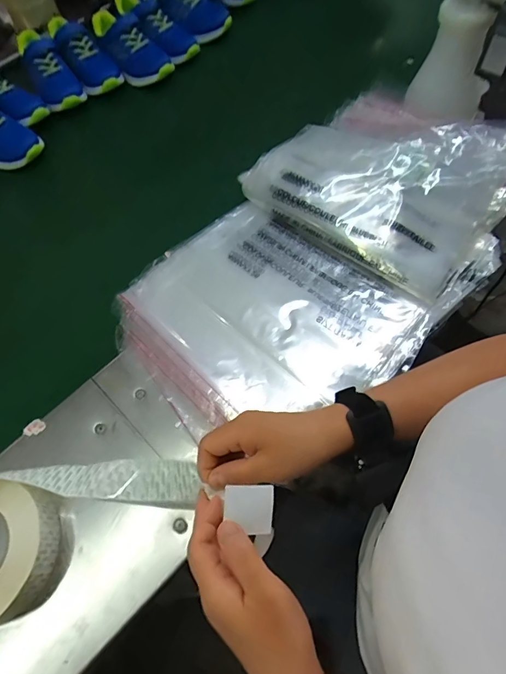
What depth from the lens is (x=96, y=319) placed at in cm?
81.6

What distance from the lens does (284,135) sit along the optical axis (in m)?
0.867

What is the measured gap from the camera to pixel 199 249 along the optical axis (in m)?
0.567

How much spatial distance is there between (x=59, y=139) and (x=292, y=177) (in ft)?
1.649

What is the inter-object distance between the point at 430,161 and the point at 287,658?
1.766 feet

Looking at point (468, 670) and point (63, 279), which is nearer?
point (468, 670)

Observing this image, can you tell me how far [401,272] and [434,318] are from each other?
0.221 ft

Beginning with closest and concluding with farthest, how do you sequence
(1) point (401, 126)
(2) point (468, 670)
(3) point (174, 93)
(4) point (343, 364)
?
(2) point (468, 670) → (4) point (343, 364) → (1) point (401, 126) → (3) point (174, 93)

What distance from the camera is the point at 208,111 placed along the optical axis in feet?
2.961

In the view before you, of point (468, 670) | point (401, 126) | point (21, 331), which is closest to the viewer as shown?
point (468, 670)

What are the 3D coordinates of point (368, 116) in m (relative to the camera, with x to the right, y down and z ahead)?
(0.190, -0.365, 0.670)

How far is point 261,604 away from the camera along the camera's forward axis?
0.256 metres

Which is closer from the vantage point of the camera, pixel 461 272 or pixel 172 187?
pixel 461 272

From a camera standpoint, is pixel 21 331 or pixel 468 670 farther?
pixel 21 331

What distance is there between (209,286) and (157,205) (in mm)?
247

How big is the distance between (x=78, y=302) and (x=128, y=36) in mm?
554

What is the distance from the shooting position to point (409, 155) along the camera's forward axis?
51.6 centimetres

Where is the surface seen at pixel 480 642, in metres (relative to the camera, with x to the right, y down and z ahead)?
(0.092, 0.124, 0.164)

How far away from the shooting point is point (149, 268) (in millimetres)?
570

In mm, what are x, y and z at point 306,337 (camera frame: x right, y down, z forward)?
(64, 0, 485)

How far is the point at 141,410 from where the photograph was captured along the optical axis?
49.0 cm

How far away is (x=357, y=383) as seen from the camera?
453mm

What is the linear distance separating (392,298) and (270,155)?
0.270m
